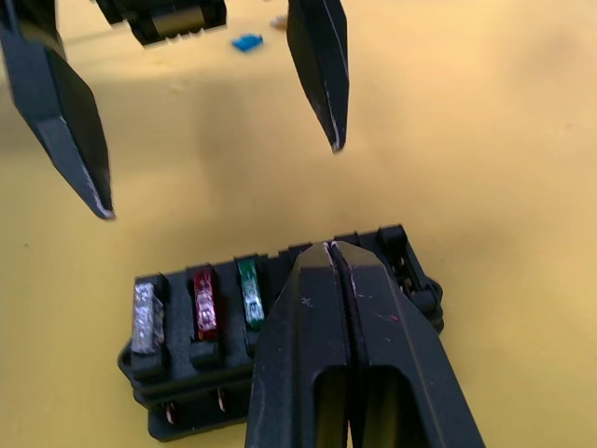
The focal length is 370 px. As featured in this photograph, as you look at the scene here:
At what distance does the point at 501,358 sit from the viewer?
0.381 ft

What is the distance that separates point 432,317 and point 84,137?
11.5 centimetres

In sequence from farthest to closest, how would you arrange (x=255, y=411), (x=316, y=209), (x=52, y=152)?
(x=316, y=209)
(x=52, y=152)
(x=255, y=411)

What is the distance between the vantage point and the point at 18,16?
0.10 meters

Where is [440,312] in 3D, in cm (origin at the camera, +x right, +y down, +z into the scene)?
(4.3, 2.7, 11.2)

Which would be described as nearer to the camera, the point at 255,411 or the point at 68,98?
the point at 255,411

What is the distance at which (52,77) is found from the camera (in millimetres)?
99

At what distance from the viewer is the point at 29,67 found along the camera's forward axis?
0.321ft

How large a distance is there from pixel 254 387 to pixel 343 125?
0.08 meters

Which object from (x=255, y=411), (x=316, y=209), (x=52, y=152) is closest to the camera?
(x=255, y=411)

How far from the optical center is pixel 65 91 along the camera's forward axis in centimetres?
10.3

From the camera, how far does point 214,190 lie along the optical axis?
0.17 m

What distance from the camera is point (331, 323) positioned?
0.06 m

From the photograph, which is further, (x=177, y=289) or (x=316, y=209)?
(x=316, y=209)

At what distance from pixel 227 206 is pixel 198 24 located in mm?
73

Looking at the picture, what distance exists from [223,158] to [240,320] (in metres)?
0.10

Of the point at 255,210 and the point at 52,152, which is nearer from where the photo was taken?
the point at 52,152

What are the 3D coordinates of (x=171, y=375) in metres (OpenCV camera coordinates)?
(-0.034, 0.040, 0.098)

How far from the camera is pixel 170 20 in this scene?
0.442 ft

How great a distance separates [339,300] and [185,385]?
0.189 feet

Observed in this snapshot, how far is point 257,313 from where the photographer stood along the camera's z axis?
0.10 m

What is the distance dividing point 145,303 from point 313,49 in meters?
0.09

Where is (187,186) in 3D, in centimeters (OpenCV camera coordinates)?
(-5.1, -1.7, 16.7)
